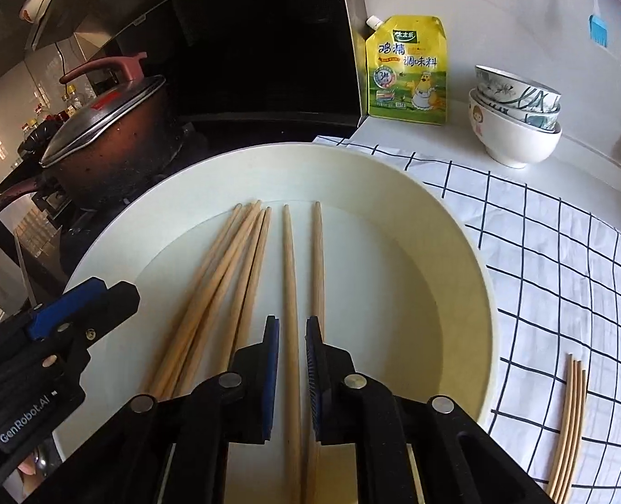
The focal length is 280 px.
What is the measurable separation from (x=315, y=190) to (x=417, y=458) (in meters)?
0.214

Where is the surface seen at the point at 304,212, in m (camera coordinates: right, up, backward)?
(-0.005, 0.034, -0.244)

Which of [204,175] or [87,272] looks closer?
[87,272]

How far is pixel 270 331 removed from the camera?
4.16 inches

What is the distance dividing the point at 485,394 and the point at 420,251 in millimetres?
115

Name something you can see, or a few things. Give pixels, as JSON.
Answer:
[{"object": "checked cloth", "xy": [565, 271]}]

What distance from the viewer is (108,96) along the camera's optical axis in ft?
0.720

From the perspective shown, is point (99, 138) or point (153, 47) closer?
point (99, 138)

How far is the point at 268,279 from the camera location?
0.681ft

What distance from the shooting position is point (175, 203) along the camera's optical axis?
0.239m

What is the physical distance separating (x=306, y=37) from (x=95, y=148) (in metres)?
0.312

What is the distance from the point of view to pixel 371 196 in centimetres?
20.9

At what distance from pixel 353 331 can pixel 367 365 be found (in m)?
0.024

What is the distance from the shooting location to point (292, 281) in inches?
7.89

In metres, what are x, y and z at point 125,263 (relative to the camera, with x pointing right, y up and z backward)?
(-0.169, -0.009, -0.218)

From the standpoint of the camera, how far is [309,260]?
212mm

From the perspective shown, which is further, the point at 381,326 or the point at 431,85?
the point at 431,85

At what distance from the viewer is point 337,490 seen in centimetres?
11.1
